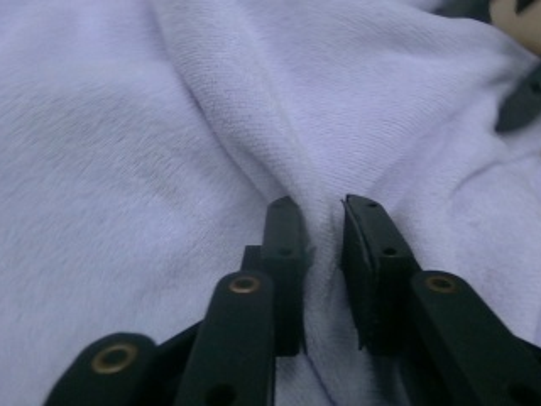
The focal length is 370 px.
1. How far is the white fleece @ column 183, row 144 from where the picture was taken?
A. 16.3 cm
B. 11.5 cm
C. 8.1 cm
B.
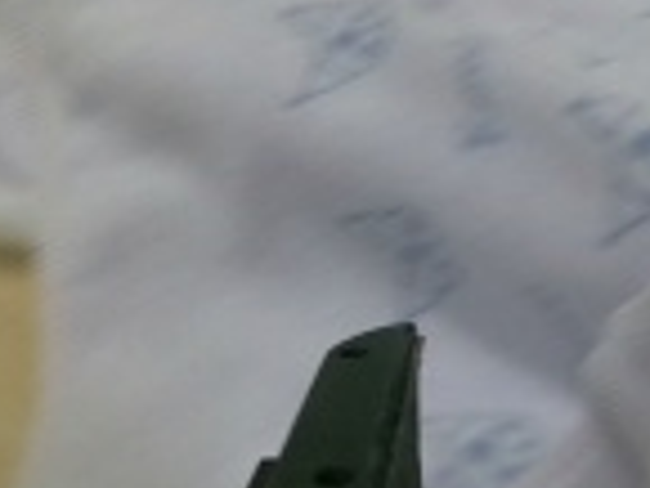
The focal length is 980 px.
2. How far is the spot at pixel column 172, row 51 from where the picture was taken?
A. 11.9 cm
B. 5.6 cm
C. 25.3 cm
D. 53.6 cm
C.
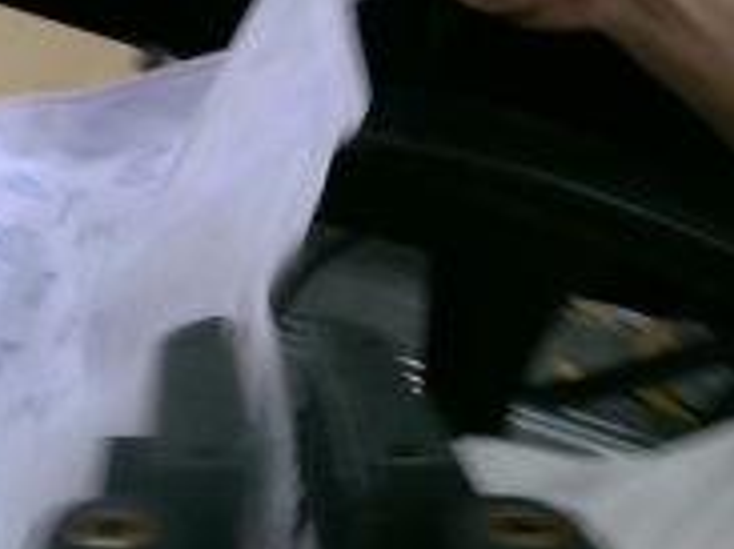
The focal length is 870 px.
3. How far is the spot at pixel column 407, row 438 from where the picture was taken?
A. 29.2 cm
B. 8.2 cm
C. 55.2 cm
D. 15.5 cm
B.
